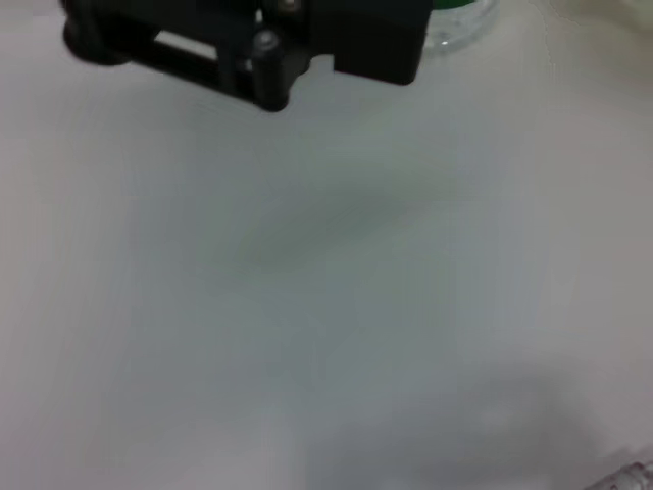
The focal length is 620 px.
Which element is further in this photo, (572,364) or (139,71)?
(139,71)

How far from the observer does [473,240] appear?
0.757 feet

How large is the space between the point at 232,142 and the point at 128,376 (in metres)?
0.098

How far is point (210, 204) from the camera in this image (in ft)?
0.791

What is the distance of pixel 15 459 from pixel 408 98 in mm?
197

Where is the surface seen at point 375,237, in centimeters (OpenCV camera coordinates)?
(1.6, -0.3, 23.3)

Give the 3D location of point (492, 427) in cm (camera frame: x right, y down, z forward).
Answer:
(5.3, 6.0, 20.7)

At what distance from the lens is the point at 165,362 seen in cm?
22.0

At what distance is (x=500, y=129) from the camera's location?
0.247 m

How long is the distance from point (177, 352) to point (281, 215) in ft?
0.208

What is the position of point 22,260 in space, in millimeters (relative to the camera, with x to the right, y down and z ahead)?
(-118, 5, 236)

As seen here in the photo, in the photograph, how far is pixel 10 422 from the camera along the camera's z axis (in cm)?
21.6

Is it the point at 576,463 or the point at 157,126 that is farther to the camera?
the point at 157,126

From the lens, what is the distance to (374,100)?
0.254 meters

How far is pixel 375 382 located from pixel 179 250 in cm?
8.9

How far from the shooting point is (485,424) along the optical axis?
0.681 feet

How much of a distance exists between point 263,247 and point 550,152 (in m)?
0.117

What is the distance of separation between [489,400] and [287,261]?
87 mm

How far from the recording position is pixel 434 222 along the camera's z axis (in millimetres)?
234

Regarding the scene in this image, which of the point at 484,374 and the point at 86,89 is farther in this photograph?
the point at 86,89

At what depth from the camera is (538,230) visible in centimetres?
23.1
